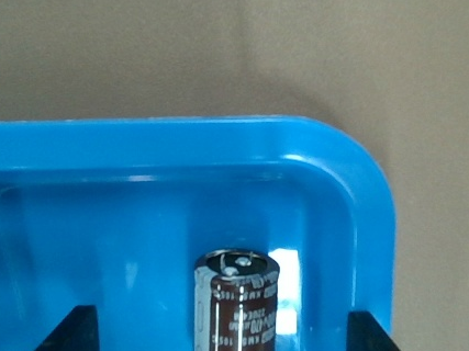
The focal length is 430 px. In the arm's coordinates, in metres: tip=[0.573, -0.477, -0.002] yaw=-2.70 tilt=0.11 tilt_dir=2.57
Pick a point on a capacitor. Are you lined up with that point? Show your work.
Capacitor: pixel (237, 327)
Spot straight below the gripper: (223, 329)
Error right in the picture ≈ 0.005 m
Error up in the picture ≈ 0.016 m
Picture right, in the arm's axes = (cos(yaw), sin(yaw)) = (cos(-2.70), sin(-2.70)) = (-0.904, -0.427)
Picture up, in the arm's axes = (-sin(yaw), cos(yaw)) = (0.427, -0.904)
Move = error right * picture right + error up * picture up = 0.005 * (-0.904, -0.427) + 0.016 * (0.427, -0.904) = (0.002, -0.017) m
Target = tip + move = (0.573, -0.477) + (0.002, -0.017) = (0.575, -0.494) m
Length of the move = sqrt(0.002^2 + (-0.017)^2) = 0.017 m
Lined up (within 0.02 m)? 0.017 < 0.02, so yes
